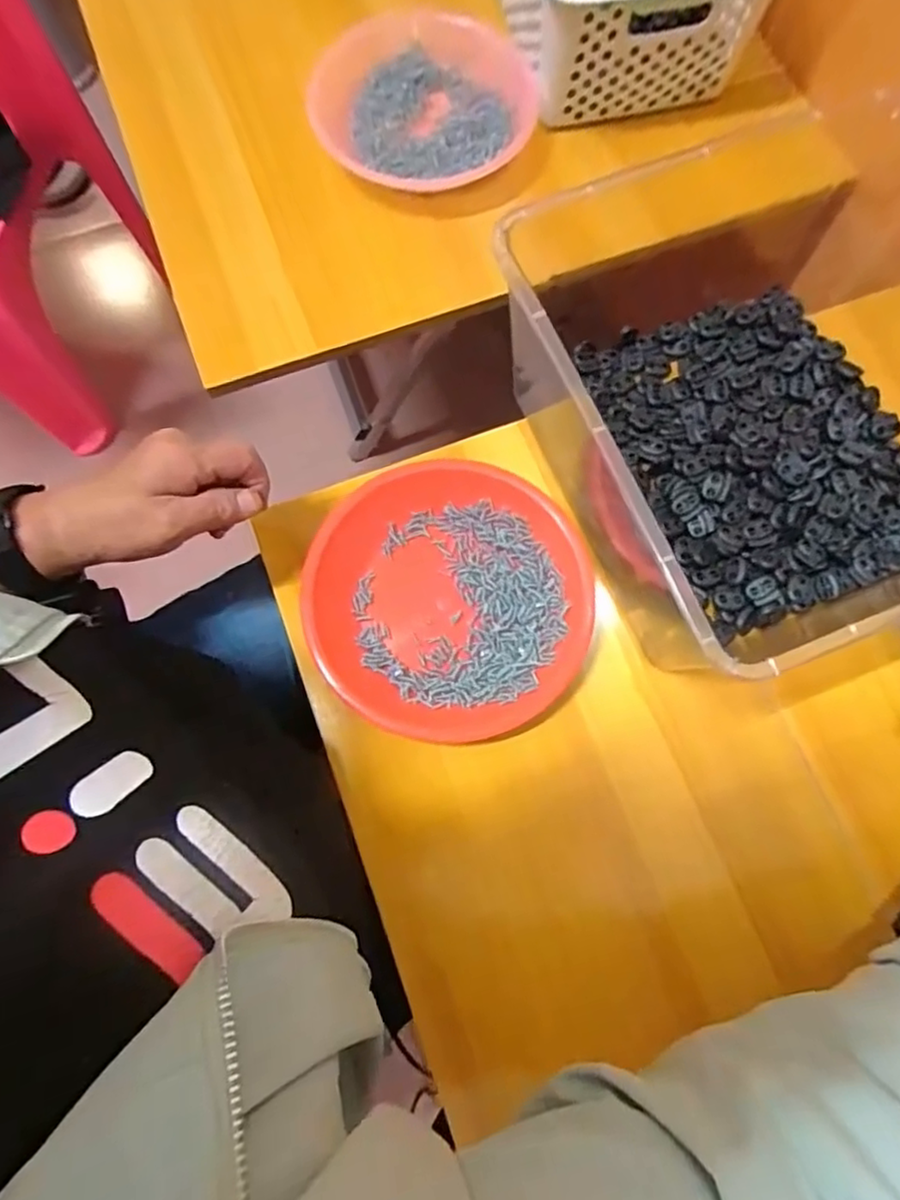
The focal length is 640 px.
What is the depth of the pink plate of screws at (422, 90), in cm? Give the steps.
Edges: (305, 101), (539, 101)
Actual size ≈ 20.3 cm
Apparent size = 539 − 305 = 234 px
Distance = focal length × actual size ÷ apparent size = 640 × 20.3 ÷ 234 = 55.5 cm
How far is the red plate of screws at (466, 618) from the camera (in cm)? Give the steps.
Edges: (300, 602), (596, 602)
Actual size ≈ 20.8 cm
Apparent size = 596 − 300 = 296 px
Distance = focal length × actual size ÷ apparent size = 640 × 20.8 ÷ 296 = 45.0 cm
